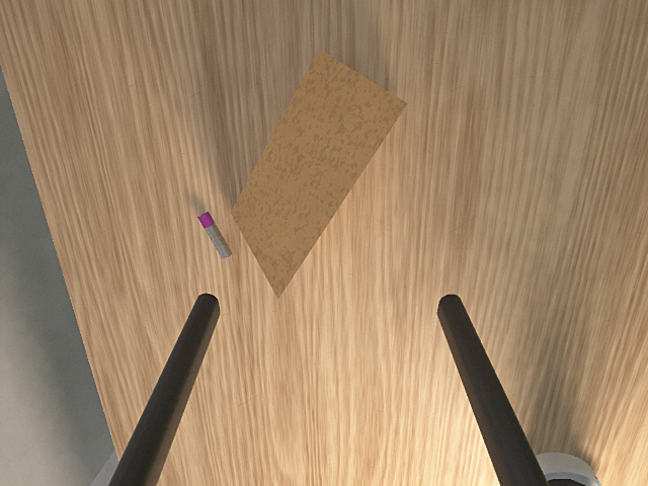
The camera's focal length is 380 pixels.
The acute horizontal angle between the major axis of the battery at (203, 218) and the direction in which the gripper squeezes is 65 deg.
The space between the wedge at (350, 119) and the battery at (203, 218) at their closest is 17 millimeters.
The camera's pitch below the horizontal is 68 deg.
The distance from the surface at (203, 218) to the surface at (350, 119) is 160 millimeters.
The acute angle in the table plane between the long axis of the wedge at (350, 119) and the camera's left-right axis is 58 deg.
